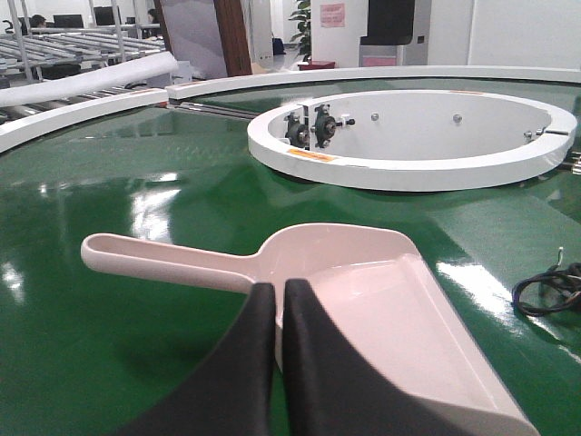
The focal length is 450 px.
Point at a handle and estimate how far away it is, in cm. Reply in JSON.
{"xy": [110, 253], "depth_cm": 31.4}
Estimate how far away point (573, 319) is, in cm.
36.3
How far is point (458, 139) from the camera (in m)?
1.086
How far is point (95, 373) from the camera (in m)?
0.335
